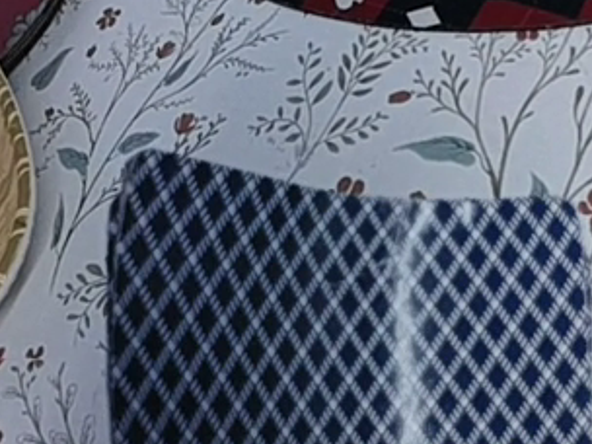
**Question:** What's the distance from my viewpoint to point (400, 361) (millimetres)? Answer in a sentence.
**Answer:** It's roughly 73 mm from the lens.

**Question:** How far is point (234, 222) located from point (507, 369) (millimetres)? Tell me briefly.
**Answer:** Around 36 mm, point to point.

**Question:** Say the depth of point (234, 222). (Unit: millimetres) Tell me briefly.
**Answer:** Somewhere near 71 mm.

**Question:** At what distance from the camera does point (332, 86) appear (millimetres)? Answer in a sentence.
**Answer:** The camera is 281 mm from point (332, 86).

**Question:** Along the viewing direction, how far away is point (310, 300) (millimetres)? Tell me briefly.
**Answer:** Around 72 mm.

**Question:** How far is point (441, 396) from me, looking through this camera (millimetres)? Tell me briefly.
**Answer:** 72 mm from the camera.

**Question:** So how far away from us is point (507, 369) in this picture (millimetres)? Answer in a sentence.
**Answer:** I'd estimate 74 mm.

